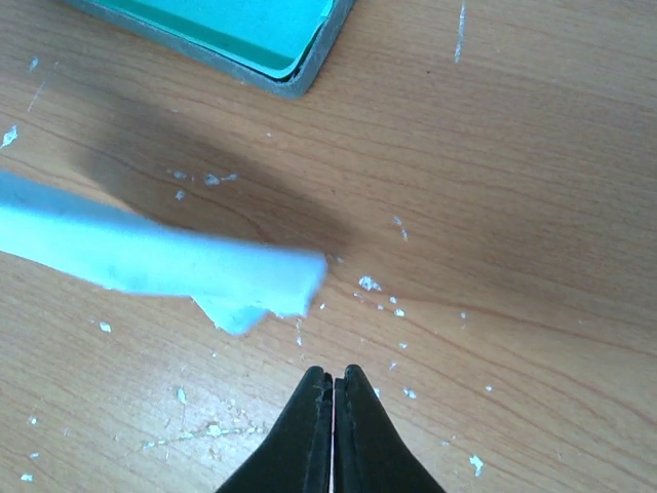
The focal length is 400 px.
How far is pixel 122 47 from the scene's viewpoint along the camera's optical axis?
0.19m

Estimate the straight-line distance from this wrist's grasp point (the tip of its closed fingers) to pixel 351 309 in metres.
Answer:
0.07

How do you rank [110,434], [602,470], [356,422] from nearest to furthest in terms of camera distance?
1. [356,422]
2. [602,470]
3. [110,434]

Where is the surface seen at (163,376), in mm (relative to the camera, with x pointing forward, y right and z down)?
(178, -73, 59)

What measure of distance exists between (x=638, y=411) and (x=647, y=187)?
80mm

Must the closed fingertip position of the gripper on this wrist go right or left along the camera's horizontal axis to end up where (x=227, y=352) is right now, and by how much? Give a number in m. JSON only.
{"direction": "left", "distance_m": 0.045}

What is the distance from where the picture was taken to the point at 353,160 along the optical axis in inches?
6.48

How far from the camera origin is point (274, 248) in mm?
170

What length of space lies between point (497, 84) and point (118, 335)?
0.19m

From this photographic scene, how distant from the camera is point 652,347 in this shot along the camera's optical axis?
141 mm

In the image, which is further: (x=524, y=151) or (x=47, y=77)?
(x=47, y=77)

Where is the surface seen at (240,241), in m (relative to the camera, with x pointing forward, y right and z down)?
(0.173, -0.038, -0.001)

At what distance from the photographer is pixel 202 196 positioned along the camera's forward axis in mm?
177

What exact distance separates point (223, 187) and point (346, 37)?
0.269ft

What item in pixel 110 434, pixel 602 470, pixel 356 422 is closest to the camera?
pixel 356 422

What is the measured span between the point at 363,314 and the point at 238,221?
0.07 meters

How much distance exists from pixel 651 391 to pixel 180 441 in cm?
18.6

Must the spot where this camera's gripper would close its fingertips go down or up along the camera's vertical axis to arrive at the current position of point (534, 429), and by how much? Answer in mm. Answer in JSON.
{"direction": "down", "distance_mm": 36}

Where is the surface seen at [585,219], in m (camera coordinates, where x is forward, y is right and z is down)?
(0.147, 0.095, -0.009)

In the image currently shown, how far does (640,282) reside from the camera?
5.60 inches

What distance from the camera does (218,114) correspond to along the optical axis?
0.18 m

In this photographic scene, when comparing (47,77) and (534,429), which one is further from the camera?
(47,77)

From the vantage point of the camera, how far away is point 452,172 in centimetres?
15.7

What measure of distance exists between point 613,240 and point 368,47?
12.0cm

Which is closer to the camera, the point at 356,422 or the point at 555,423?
the point at 356,422

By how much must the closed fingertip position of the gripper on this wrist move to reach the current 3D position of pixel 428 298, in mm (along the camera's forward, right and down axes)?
(61, 38, -12)

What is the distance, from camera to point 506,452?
0.489ft
